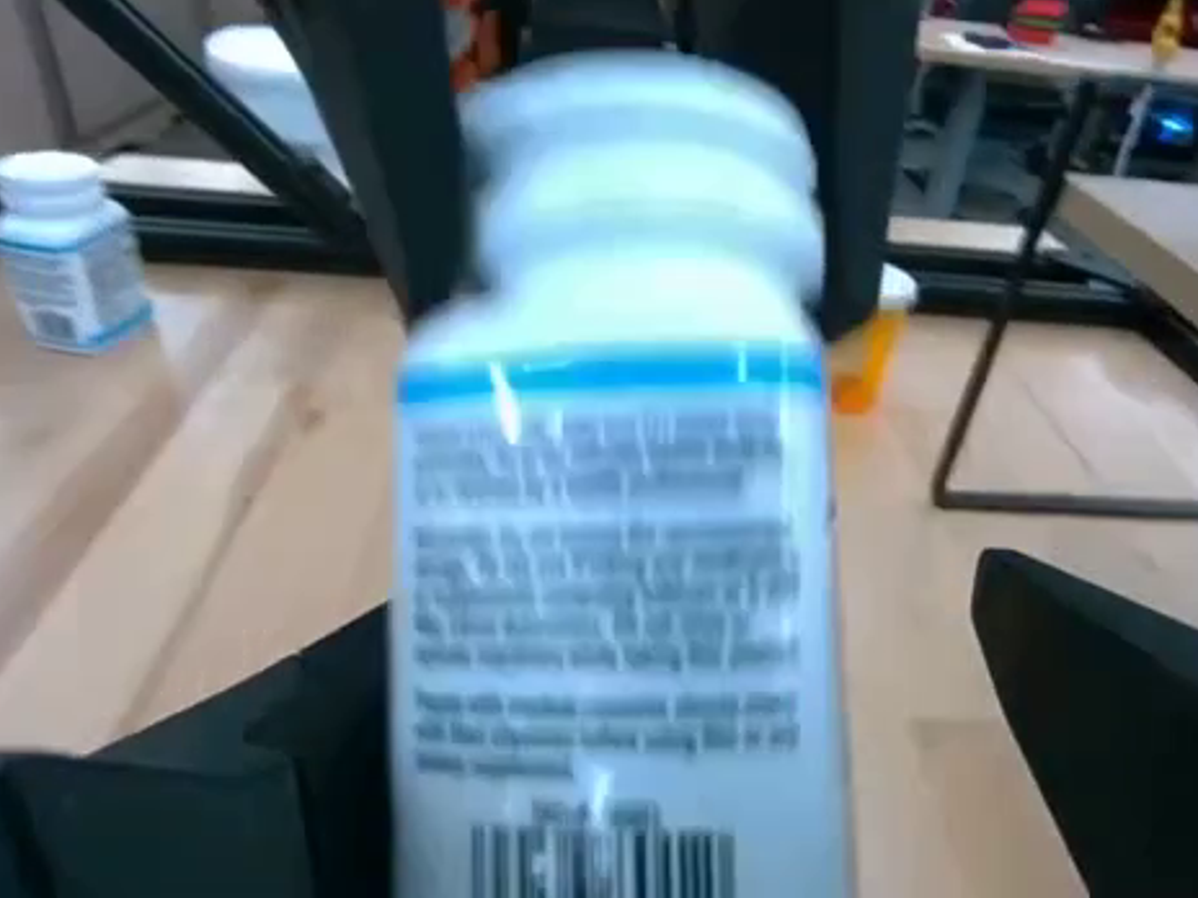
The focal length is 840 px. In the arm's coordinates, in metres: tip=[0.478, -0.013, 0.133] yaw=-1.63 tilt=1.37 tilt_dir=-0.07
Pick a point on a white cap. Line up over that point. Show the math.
White cap: pixel (608, 94)
Going straight down, the gripper lands at: (740, 582)
Offset right in the image ≈ -0.021 m
Offset up in the image ≈ 0.001 m
Image right, in the arm's axes = (cos(yaw), sin(yaw)) = (cos(-1.63), sin(-1.63)) = (-0.059, -0.998)
Image up, in the arm's axes = (-sin(yaw), cos(yaw)) = (0.998, -0.059)
Move = offset right × image right + offset up × image up = -0.021 × (-0.059, -0.998) + 0.001 × (0.998, -0.059) = (0.002, 0.021) m
Goal = tip + move = (0.478, -0.013) + (0.002, 0.021) = (0.480, 0.008) m
Length of the move = √(0.002² + 0.021²) = 0.021 m
Lined up already (within 0.02 m)? 0.021 ≥ 0.02, so no
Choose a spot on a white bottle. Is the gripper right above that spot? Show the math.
White bottle: pixel (63, 230)
Going straight down, the gripper lands at: (740, 582)
Offset right in the image ≈ -0.271 m
Offset up in the image ≈ 0.274 m
Image right, in the arm's axes = (cos(yaw), sin(yaw)) = (cos(-1.63), sin(-1.63)) = (-0.059, -0.998)
Image up, in the arm's axes = (-sin(yaw), cos(yaw)) = (0.998, -0.059)
Move = offset right × image right + offset up × image up = -0.271 × (-0.059, -0.998) + 0.274 × (0.998, -0.059) = (0.289, 0.254) m
Goal = tip + move = (0.478, -0.013) + (0.289, 0.254) = (0.767, 0.241) m
Length of the move = √(0.289² + 0.254²) = 0.385 m
Lined up (within 0.02 m)? 0.385 ≥ 0.02, so no
